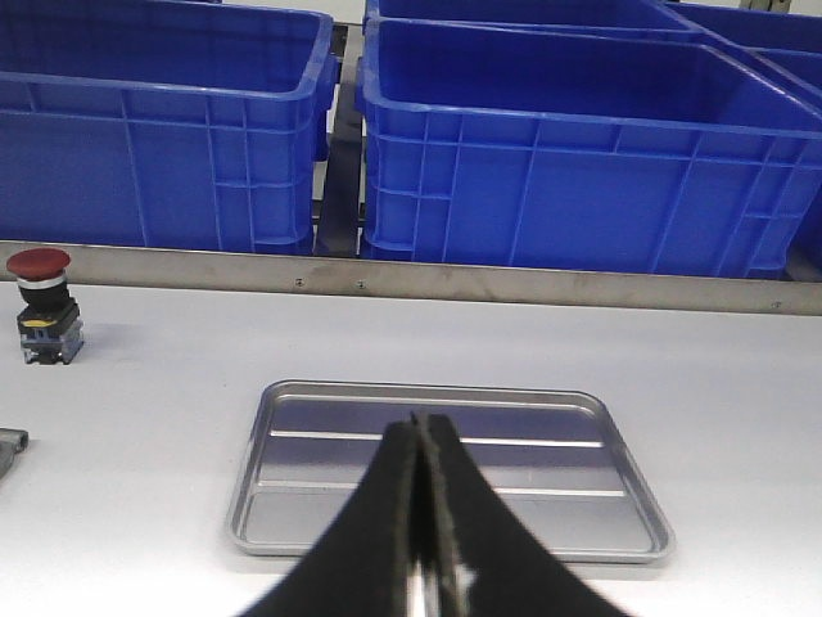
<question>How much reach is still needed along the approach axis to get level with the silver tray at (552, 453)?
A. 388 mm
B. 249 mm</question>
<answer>B</answer>
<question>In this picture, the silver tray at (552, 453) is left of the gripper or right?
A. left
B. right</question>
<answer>B</answer>
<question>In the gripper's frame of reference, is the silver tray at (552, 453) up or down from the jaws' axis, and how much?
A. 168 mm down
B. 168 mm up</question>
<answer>A</answer>
